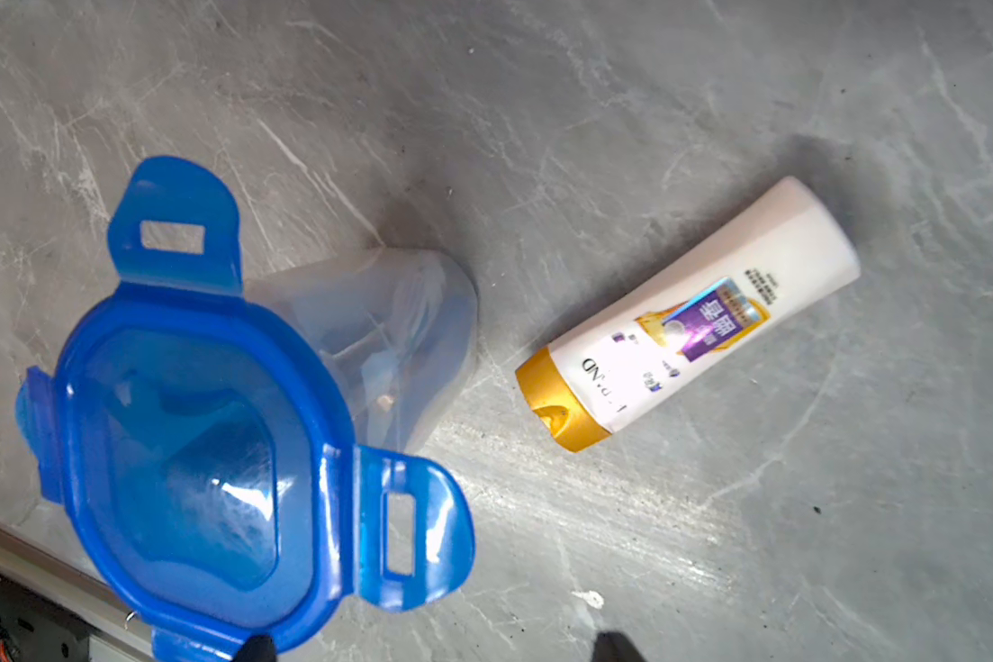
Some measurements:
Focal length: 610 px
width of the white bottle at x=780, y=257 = 35 millimeters
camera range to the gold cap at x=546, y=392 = 237 millimeters
